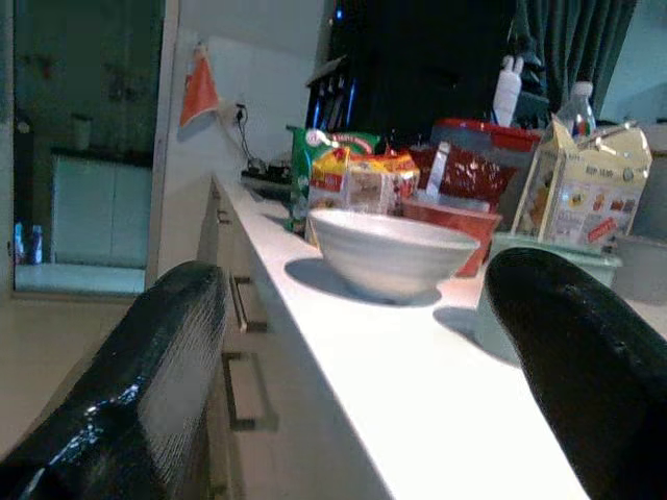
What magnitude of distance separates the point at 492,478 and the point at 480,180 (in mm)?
516

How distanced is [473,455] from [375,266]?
188 millimetres

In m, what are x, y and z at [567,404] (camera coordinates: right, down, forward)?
(0.043, 0.029, 0.075)

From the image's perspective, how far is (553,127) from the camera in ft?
1.958

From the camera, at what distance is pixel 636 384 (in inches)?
2.37

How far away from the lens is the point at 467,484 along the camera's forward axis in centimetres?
16.3

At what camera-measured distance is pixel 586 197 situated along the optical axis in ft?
1.919

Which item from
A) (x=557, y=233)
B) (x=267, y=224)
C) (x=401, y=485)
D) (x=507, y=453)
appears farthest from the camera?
(x=267, y=224)

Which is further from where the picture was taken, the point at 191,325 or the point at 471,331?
the point at 471,331

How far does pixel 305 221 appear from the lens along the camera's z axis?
0.644 m

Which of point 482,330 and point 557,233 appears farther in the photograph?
point 557,233

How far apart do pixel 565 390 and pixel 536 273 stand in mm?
22

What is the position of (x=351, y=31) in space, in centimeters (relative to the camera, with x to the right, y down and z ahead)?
(3.4, -38.4, 74.7)

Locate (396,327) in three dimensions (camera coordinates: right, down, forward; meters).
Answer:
(0.050, 0.064, 0.325)

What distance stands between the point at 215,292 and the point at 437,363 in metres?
0.214

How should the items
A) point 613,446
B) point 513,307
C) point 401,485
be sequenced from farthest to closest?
1. point 401,485
2. point 513,307
3. point 613,446

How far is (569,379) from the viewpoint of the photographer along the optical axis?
74 mm

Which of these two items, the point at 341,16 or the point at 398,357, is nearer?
the point at 398,357

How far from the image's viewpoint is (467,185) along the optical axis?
0.623 m

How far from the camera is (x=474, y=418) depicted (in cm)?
21.1

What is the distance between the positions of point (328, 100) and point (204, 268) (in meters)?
0.825

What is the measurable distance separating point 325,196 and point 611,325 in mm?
510

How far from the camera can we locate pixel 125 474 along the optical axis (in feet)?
0.185
